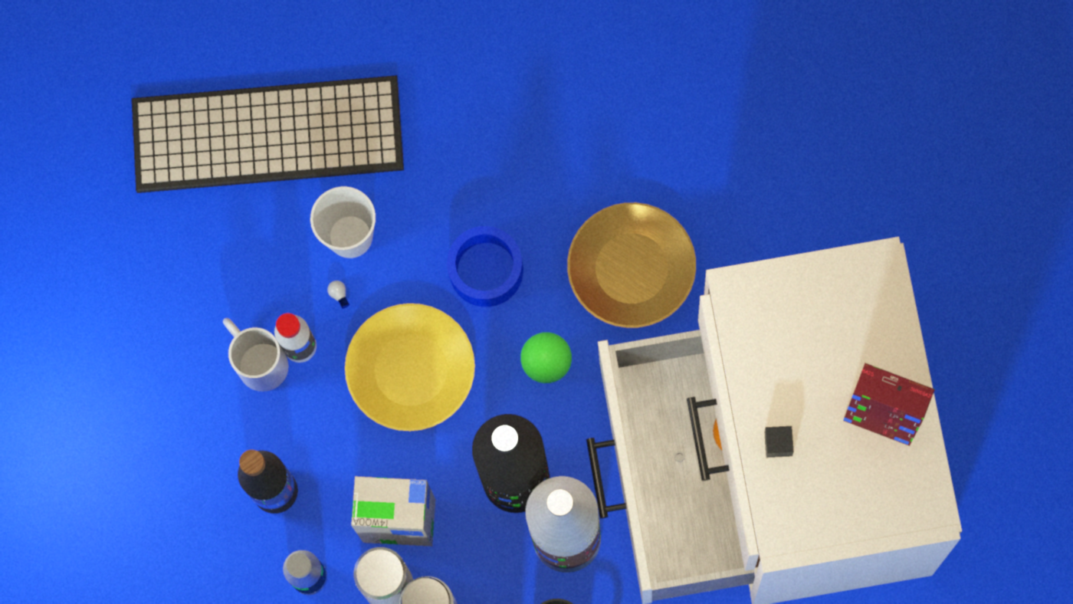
Guess how far the can at pixel (382, 576) is from the lens. Give it in metres. Return JSON. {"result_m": 3.57}
How far off is the cup at pixel (344, 221) from whoever took this picture (metres)? Return JSON. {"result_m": 3.80}
What depth does the camera see the keyboard at pixel (267, 134) at (metres)? Return JSON. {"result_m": 3.82}
distance camera the bottle at pixel (295, 337)
Give it in metres. Return JSON. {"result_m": 3.65}
distance camera pixel (678, 417)
Give it in metres. Return JSON. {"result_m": 3.71}
Please tell me the depth of pixel (107, 359) as seen from the camera. Give it in metres. Return JSON. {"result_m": 3.77}
If I'm looking through this camera, how far away is pixel (654, 549) (metres)? Return JSON. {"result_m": 3.67}
what depth is pixel (219, 149) at
Give it in metres. Return JSON. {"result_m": 3.81}
